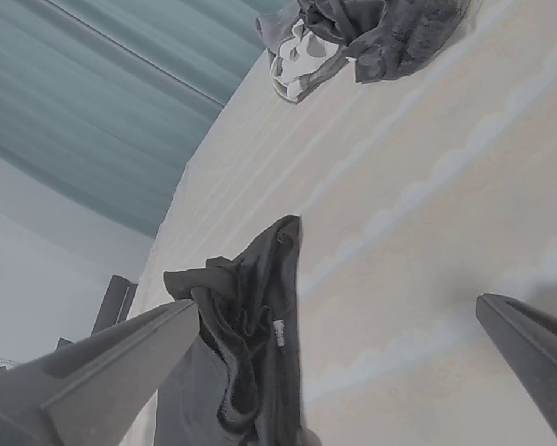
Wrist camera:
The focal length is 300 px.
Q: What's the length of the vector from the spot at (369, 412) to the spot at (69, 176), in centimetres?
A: 267
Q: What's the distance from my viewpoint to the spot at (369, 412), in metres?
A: 0.14
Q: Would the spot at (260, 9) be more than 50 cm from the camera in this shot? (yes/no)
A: yes
